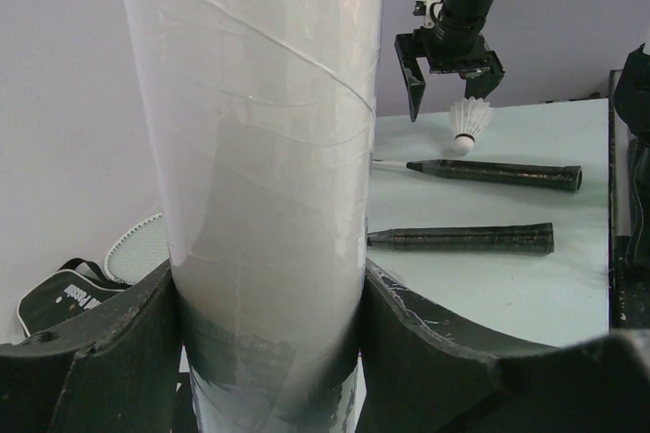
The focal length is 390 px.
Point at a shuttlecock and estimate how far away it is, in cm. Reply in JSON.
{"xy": [471, 110], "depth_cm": 55.9}
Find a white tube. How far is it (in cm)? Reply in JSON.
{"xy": [255, 68], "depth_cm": 7.5}
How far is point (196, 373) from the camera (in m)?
0.12
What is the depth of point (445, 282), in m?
0.40
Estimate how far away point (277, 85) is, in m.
0.08
